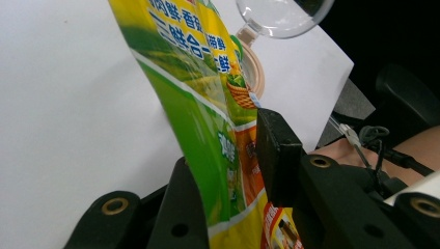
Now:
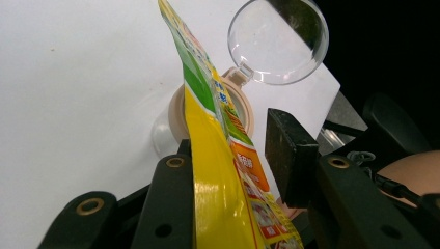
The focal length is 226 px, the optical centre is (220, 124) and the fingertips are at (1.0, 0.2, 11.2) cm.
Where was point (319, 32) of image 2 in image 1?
out of view
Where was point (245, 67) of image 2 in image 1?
[253, 24]
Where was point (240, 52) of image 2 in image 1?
[247, 5]
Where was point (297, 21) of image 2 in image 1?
out of view
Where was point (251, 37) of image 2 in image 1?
out of view
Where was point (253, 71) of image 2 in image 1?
[261, 26]
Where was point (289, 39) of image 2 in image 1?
out of view
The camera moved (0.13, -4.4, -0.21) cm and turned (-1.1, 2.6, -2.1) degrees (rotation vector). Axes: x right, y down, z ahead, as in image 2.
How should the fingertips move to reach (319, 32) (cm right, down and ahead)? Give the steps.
Same point in image 1: out of view, so can't triangulate
Depth by eye: about 16.8 cm
Right of the camera = (x - centre x) * depth / focal length = (319 - 220) * 16.8 / 226 = 7.4 cm
Down from the camera = (y - centre y) * depth / focal length = (32 - 124) * 16.8 / 226 = -6.8 cm
Offset = (right, down, depth) - fingertips = (7.4, -6.8, 16.8) - (1.0, 0.2, 11.2) = (6.4, -7.0, 5.6) cm
Between the fingers? no
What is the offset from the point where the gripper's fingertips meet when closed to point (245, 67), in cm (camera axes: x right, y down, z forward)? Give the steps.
Same point in image 1: (253, 24)
Lens distortion: small
Corrected for the turn = (253, 24) rotated by (1.1, -2.6, 2.1) degrees = (247, 20)
Disparity in y = 20 - 67 = -47 px
Pixels from centre = 20 - 124 = -104 px
Depth = (focal length * move down - pixels from centre * move ahead) / disparity = (226 * (-4.4) - (-104) * (-0.21)) / (-47) = (-994.4 - 21.84) / (-47) = -1016.24 / (-47) = 21.6 cm
Right of the camera = (x - centre x) * depth / focal length = (245 - 220) * 21.6 / 226 = 2.4 cm
Down from the camera = (y - centre y) * depth / focal length = (67 - 124) * 21.6 / 226 = -5.4 cm
Offset = (right, down, depth) - fingertips = (2.4, -5.4, 21.6) - (1.0, 0.2, 11.2) = (1.4, -5.6, 10.4) cm
Between the fingers? no
